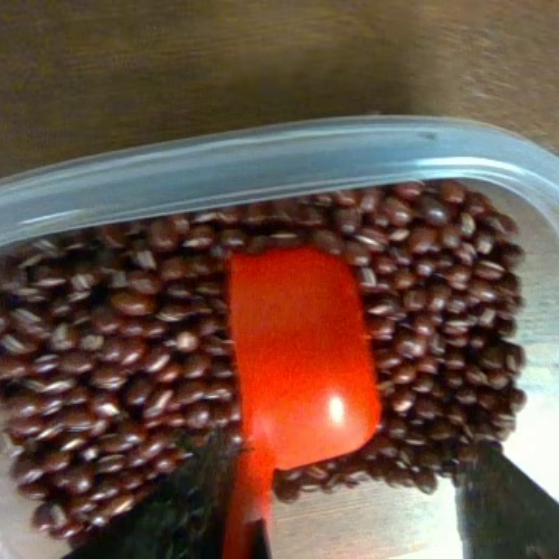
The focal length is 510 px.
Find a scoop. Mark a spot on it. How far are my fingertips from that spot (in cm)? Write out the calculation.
Where the fingertips would meet: pixel (354, 463), depth: about 9.5 cm
Scoop: pixel (295, 309), depth: about 11.4 cm
Ahead = object depth - fingertip depth = 11.4 - 9.5 = 1.9 cm
Right of the fingertips: about -1.3 cm
Down from the fingertips: about -2.8 cm
Distance = sqrt(ahead^2 + right^2 + down^2) = sqrt(1.9^2 + (-1.3)^2 + (-2.8)^2) = 3.6 cm
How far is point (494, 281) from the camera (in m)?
0.132
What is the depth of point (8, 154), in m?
0.155
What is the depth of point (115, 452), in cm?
12.7
